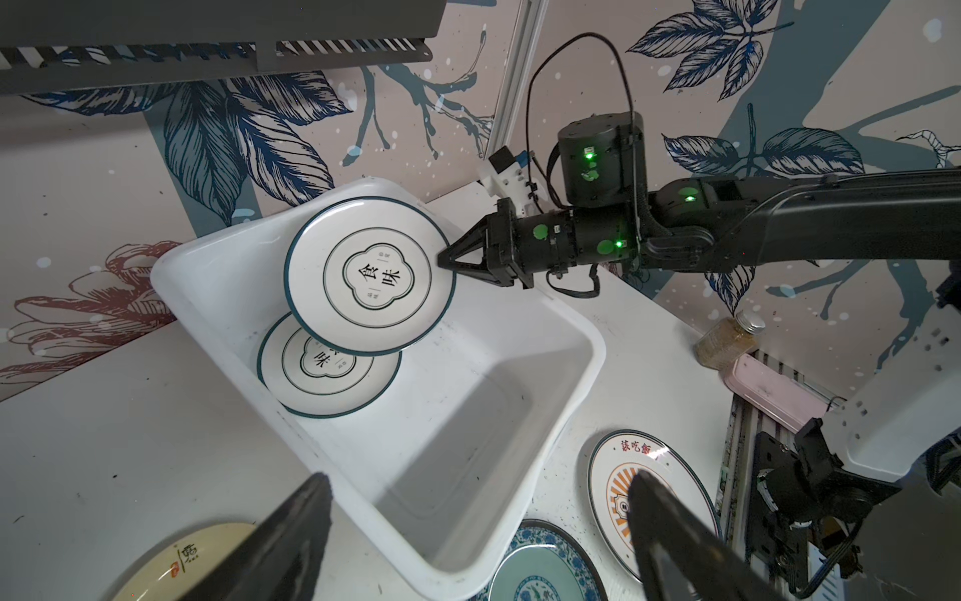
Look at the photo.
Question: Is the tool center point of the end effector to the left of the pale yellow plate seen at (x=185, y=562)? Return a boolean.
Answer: false

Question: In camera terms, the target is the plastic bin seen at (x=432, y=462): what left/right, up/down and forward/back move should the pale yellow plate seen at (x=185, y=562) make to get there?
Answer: 8.3 inches right, then 1.4 inches up, then 4.3 inches forward

